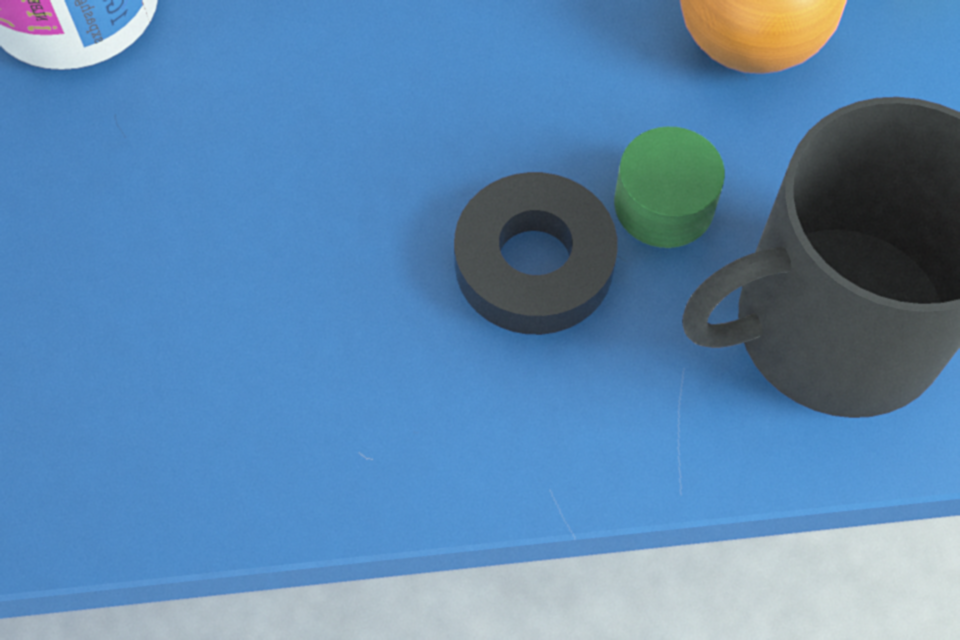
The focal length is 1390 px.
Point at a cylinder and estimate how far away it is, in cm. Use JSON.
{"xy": [668, 186], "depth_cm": 59.8}
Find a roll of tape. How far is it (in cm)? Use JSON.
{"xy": [517, 289], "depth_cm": 58.8}
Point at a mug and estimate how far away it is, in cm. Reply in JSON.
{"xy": [875, 239], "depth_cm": 61.6}
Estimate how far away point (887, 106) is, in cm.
53.1
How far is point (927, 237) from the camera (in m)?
0.592
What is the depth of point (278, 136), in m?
0.643
